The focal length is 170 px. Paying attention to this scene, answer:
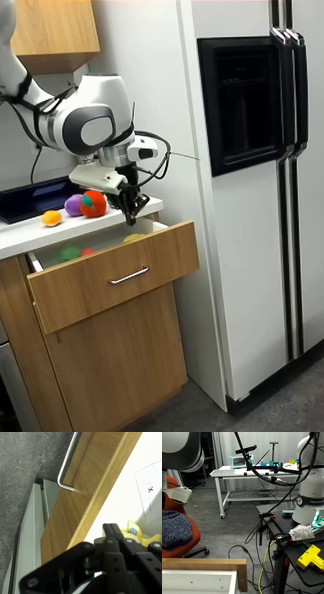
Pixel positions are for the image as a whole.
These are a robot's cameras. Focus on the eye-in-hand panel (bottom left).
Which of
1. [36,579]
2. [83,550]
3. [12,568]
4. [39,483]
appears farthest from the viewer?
[39,483]

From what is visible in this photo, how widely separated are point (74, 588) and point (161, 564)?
5.6 centimetres

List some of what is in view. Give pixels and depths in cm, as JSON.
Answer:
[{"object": "printed sheet", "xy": [159, 490], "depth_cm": 34.1}]

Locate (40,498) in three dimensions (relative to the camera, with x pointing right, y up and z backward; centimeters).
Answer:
(-19.0, 7.1, -78.0)

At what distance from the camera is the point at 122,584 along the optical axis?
0.248ft

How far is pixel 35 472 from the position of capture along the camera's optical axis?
99.8 cm

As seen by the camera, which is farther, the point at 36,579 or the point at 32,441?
the point at 32,441

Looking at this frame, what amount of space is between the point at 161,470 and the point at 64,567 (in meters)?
0.302

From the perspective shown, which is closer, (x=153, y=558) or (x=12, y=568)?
(x=153, y=558)

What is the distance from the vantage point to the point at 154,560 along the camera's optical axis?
0.097 metres

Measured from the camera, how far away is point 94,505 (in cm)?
20.3

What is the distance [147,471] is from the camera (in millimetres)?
317

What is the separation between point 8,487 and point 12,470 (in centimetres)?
11.8

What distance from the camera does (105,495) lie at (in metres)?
0.199

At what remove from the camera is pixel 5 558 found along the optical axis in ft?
4.196

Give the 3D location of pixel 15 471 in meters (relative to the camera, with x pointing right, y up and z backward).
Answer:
(-0.387, 0.246, -0.974)

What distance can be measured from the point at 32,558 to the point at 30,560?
0.024m

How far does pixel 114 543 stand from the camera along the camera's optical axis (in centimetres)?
12.5
